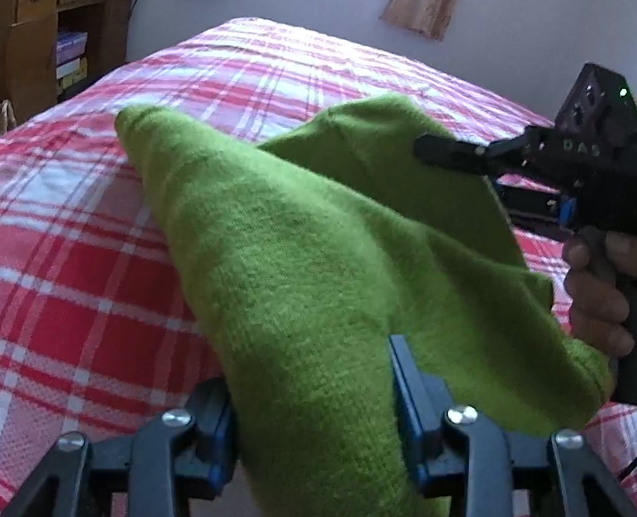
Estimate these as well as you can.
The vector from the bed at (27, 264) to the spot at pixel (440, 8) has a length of 231 cm.
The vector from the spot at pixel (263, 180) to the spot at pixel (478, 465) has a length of 11 cm.
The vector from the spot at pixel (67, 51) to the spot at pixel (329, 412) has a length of 200 cm.
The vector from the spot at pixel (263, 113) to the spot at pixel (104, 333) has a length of 31 cm.
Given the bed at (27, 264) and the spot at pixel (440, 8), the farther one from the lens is the spot at pixel (440, 8).
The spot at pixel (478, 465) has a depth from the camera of 6 cm.
